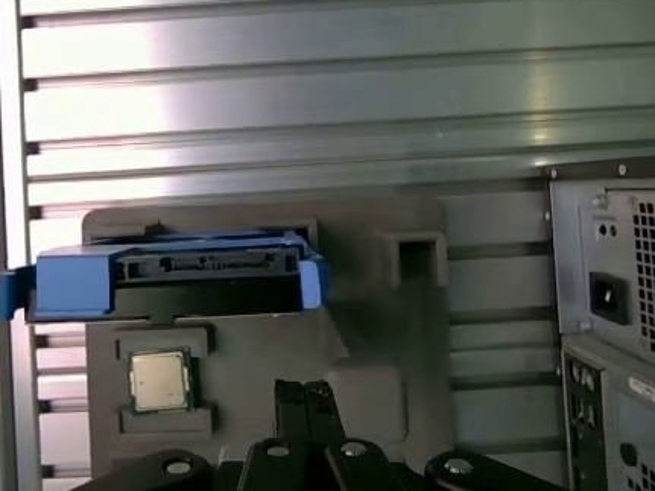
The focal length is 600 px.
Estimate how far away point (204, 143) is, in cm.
37.0
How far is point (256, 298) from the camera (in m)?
0.213
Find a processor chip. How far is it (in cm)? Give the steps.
Location: (157, 374)
Edges: (129, 383), (189, 379)
Apparent span = sqrt((189 - 129)^2 + (383 - 379)^2) = 60 px
True span: about 3.4 cm
Depth = focal length * true span / apparent span = 600 * 3.4 / 60 = 34.0 cm
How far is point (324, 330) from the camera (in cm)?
34.7
